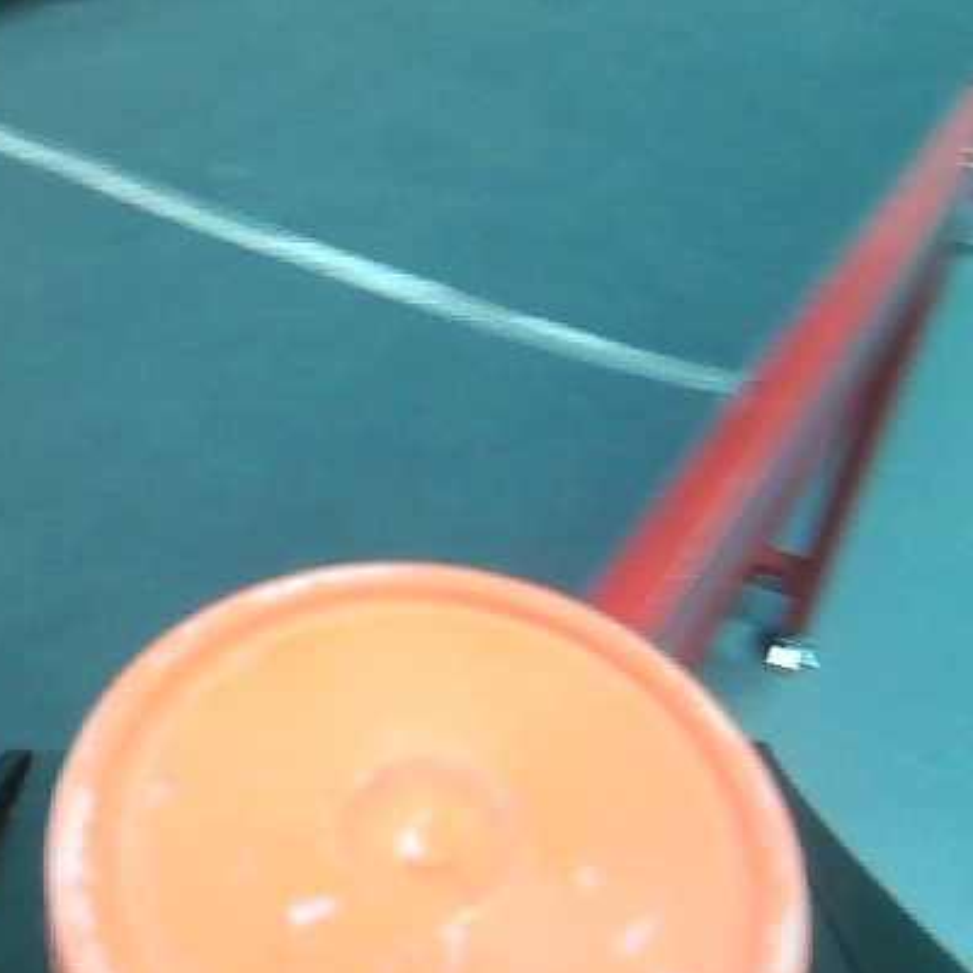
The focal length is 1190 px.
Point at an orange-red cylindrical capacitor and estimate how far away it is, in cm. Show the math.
Position in the image: (430, 840)
Endpoints: (47, 840), (797, 840)
Span in the image = 797 - 47 = 750 px
Physical span: about 5.7 cm
Depth = focal length * physical span / span in the image = 1190 * 5.7 / 750 = 9.0 cm
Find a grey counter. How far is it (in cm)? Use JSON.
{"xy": [105, 440], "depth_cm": 66.6}
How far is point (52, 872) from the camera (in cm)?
8.4
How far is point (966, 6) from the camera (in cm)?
125.9
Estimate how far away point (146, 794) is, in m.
0.092
